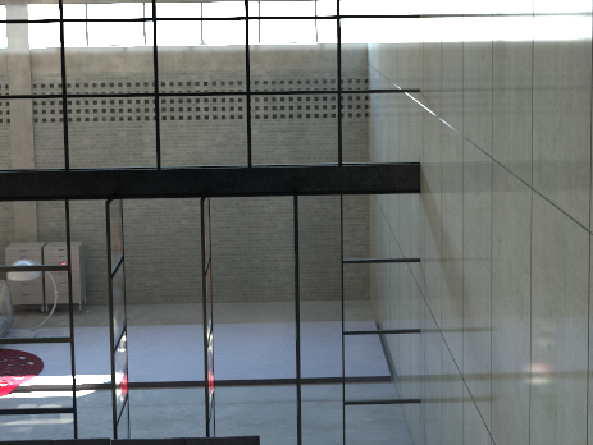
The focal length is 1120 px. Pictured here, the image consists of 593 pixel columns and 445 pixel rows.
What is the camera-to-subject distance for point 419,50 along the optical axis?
13.2 meters

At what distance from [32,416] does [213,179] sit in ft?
12.0

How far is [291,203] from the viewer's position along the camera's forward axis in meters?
21.5

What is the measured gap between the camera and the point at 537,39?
23.3ft

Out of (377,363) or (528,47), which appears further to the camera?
(377,363)

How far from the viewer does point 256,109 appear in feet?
43.6

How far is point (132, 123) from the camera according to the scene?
1329 cm

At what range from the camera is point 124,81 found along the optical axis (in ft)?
43.3

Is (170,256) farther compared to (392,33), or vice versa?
(170,256)

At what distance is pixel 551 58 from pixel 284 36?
21.9 feet

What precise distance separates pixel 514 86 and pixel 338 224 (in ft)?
45.3

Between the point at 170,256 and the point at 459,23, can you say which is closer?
the point at 459,23

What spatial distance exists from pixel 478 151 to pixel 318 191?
4.28m

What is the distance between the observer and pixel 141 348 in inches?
744

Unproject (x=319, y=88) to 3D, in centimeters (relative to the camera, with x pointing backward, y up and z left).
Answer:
(-1325, 159, -27)

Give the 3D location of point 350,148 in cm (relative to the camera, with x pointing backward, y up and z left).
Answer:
(-1339, 88, -64)

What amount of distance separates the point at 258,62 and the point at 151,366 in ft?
21.7

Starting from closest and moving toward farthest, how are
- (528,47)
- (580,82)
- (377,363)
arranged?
(580,82) < (528,47) < (377,363)

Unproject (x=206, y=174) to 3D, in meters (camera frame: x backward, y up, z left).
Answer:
(-13.41, 0.58, 1.06)

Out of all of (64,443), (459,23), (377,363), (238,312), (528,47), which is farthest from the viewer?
(238,312)

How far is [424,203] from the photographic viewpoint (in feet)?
42.9

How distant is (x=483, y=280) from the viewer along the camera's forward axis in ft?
30.7

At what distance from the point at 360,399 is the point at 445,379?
240 centimetres
